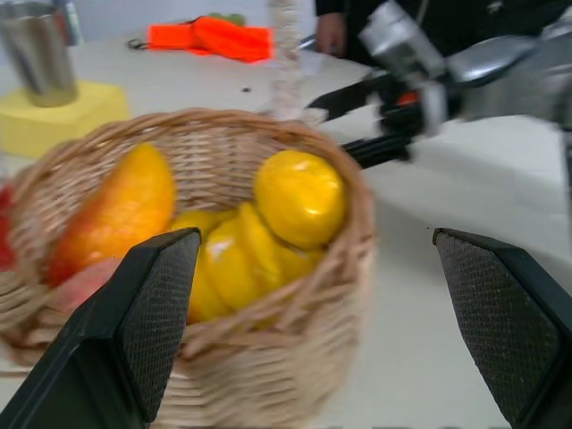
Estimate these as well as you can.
Operator: Which would the camera see as farther away: the point at (x=400, y=88) or the point at (x=39, y=385)?
[A] the point at (x=400, y=88)
[B] the point at (x=39, y=385)
Robot: [A]
Operator: How far away does the point at (x=46, y=199) sit from the point where this was shot?
[A] 11.4 cm
[B] 20.6 cm
Robot: [B]
Operator: Which one is more in the foreground, the point at (x=519, y=394) or the point at (x=75, y=176)?
[A] the point at (x=75, y=176)
[B] the point at (x=519, y=394)
Robot: [B]
Operator: Does the camera see the point at (x=407, y=87) from a shorter distance than the point at (x=477, y=341)?
[A] Yes
[B] No
Robot: [B]
Operator: The point at (x=46, y=199) and the point at (x=519, y=394): distance?
[A] 23.7 cm
[B] 5.1 cm
[C] 11.0 cm
Robot: [A]
Operator: Not the pixel distance, the real one: how far is the point at (x=407, y=87) from the point at (x=400, y=88) (centimetres)?
Robot: 0.7 cm.
